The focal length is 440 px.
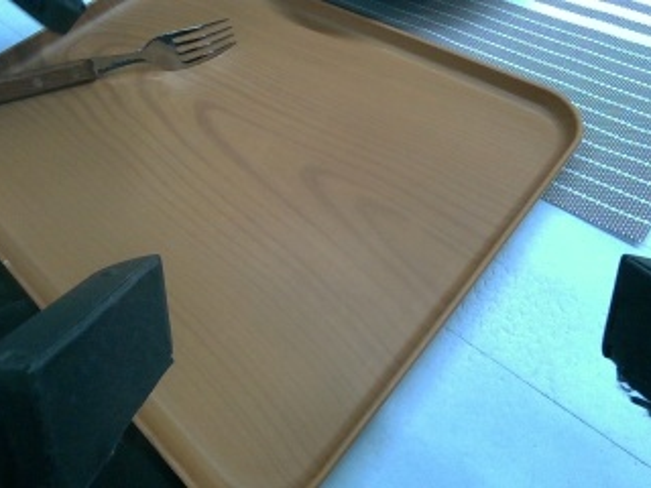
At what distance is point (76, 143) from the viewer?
11.47 inches

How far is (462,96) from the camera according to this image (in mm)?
266

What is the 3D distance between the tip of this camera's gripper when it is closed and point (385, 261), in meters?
0.102

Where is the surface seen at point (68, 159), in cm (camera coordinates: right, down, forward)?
(-16.1, -5.3, 28.4)

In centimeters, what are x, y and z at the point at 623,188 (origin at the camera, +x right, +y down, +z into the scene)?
(15.3, -2.9, 21.9)

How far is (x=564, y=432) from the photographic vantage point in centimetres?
16.6

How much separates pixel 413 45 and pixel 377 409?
0.231m

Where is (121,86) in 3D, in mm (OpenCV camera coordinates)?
(-144, -112, 318)

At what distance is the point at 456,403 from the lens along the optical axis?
0.177 meters

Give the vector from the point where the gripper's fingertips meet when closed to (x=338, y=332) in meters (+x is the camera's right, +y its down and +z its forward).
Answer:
(-0.008, 0.033, 0.085)

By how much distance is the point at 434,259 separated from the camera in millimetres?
209

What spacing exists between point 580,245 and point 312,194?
0.137 m

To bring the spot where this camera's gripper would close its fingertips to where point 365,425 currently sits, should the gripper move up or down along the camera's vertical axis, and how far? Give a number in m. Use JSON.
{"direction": "down", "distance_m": 0.067}

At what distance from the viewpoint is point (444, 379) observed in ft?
0.600

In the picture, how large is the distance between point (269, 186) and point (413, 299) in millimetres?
104

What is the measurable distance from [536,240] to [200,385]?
0.170 meters

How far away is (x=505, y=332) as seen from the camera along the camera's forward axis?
0.623 feet

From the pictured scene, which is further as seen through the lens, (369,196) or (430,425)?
(369,196)

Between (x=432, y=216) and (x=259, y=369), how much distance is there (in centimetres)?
11.1

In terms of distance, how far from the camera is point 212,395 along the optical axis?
0.623ft

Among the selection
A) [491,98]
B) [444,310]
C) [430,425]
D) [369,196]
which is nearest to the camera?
[430,425]

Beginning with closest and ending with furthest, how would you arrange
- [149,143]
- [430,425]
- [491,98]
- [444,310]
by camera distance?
[430,425] < [444,310] < [491,98] < [149,143]

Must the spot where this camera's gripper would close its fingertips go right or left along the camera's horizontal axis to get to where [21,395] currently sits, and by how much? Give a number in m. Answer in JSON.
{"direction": "left", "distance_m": 0.051}

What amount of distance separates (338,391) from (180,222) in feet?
0.415

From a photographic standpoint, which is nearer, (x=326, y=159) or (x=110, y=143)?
(x=326, y=159)

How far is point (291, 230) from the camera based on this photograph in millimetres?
230

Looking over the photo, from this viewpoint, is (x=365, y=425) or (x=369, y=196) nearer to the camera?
(x=365, y=425)
